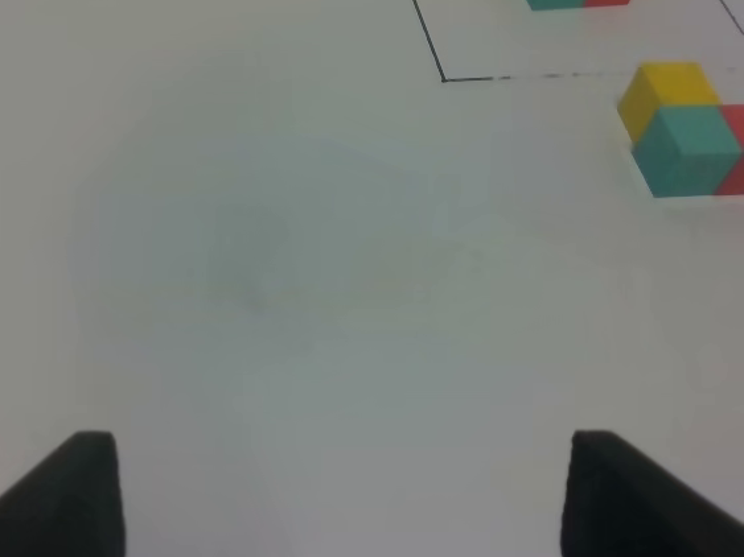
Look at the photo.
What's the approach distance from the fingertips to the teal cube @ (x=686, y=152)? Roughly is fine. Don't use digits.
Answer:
Three hundred forty-two millimetres.
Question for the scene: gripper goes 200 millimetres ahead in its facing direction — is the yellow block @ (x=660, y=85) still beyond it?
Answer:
Yes.
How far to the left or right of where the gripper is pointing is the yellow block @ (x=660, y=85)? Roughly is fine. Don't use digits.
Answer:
Two hundred millimetres to the right.
